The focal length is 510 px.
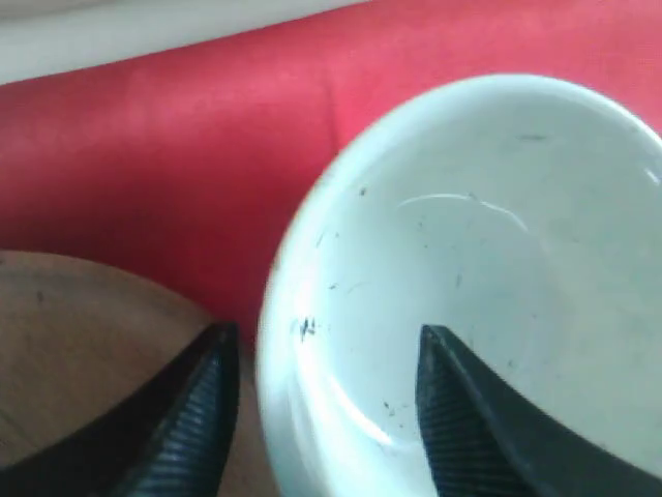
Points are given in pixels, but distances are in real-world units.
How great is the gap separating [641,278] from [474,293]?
0.047 metres

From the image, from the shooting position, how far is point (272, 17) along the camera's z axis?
0.151 metres

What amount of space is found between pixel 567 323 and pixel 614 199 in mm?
42

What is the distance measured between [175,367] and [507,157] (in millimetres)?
102

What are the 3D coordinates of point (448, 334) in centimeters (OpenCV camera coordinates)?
(2.6, 2.4, 11.1)

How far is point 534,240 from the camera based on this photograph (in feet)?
0.529

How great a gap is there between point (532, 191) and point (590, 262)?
1.11 inches

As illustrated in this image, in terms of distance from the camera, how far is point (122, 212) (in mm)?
129

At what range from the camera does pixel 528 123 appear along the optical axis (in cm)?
13.0

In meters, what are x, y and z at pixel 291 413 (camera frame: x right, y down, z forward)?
(-0.008, 0.038, 0.103)

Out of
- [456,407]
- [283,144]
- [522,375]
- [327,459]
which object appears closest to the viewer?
[456,407]

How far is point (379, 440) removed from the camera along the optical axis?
15.3 centimetres

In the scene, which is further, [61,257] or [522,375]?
[522,375]

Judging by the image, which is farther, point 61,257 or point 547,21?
point 547,21

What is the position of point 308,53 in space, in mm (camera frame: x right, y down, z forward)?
(-6, -47, 141)

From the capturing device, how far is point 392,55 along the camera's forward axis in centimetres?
15.5

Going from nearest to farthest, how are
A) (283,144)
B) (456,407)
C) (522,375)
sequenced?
1. (456,407)
2. (283,144)
3. (522,375)

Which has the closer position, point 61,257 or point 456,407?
point 456,407

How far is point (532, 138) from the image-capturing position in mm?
136

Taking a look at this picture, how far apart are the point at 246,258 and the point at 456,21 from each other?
0.102m

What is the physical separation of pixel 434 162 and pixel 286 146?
0.041m

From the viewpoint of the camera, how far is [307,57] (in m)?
0.141

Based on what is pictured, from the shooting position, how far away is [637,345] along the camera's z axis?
0.482 feet
